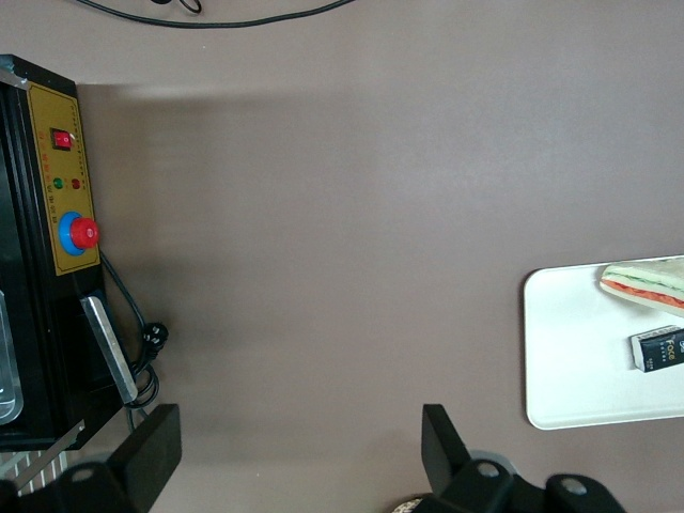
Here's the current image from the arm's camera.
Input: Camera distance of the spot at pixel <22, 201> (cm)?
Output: 43.0 cm
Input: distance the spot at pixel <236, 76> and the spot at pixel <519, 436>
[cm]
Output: 68.4 cm
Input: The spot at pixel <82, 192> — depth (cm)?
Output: 53.1 cm
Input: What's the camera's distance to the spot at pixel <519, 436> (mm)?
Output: 655 mm
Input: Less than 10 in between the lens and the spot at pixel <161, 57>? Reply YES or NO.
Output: NO
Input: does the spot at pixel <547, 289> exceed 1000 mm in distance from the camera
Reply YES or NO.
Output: NO
